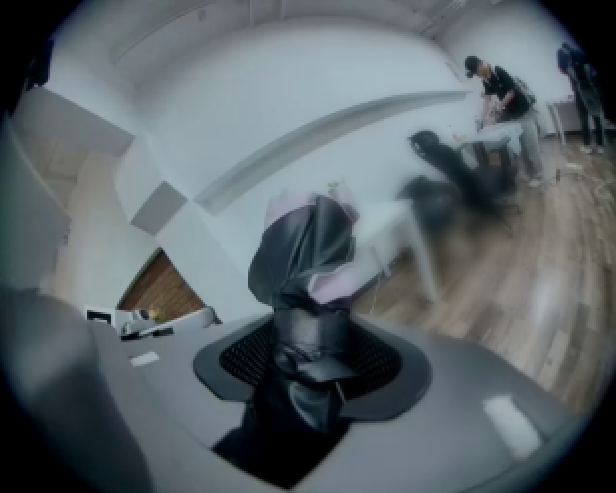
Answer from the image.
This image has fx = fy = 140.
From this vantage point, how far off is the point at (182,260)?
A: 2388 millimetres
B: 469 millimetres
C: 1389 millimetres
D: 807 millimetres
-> D
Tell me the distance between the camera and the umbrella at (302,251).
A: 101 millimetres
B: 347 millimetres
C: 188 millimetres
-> A
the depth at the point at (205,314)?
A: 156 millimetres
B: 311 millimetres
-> A
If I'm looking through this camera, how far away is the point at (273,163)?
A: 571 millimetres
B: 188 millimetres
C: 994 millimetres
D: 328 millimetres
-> C
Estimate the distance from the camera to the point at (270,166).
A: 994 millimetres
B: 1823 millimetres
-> A
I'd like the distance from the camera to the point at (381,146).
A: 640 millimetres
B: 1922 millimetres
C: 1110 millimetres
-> C
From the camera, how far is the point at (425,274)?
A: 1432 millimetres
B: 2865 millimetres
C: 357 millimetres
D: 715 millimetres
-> D
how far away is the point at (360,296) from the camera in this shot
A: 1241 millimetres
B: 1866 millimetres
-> A
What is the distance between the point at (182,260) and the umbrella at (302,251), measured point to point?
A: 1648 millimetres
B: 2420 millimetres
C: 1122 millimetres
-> C
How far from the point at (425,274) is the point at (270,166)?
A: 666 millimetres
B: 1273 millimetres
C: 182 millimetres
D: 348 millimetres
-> B
